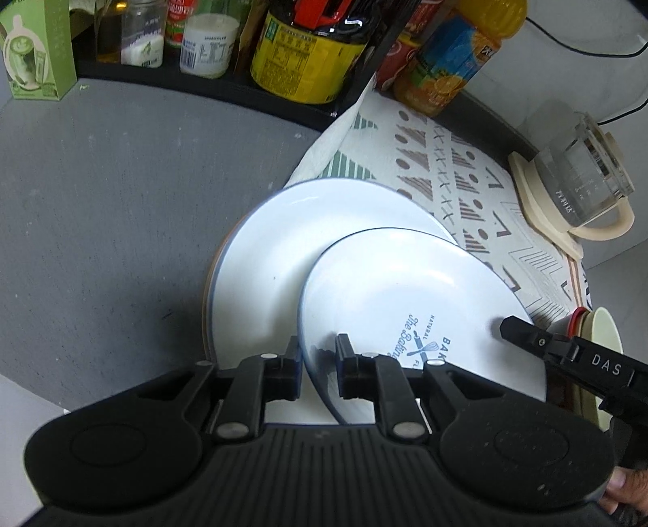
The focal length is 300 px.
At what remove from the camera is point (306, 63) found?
21.6cm

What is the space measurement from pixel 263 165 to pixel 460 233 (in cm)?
21.9

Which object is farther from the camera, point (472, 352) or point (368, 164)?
point (368, 164)

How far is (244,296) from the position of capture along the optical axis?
6.27 inches

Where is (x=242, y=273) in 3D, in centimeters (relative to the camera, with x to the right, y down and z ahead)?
(-4.3, 0.2, 16.1)

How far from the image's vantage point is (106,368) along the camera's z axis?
15.1cm

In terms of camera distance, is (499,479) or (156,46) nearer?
(499,479)

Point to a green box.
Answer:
(37, 49)

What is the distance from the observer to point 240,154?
244 millimetres

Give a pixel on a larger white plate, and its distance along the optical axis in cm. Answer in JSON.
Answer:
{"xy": [276, 243], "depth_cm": 17.6}

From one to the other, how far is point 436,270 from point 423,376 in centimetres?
12.3

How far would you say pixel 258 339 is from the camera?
0.510 ft

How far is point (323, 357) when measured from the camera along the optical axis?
0.480 ft

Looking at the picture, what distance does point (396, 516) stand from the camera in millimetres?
36

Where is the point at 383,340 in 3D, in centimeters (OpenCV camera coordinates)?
(3.8, 4.3, 17.8)

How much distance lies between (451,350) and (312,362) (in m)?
0.106

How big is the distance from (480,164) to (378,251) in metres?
0.318

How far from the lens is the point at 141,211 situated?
19.5 cm

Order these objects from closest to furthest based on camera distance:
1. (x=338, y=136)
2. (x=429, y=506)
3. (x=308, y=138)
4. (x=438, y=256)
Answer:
(x=429, y=506), (x=438, y=256), (x=338, y=136), (x=308, y=138)
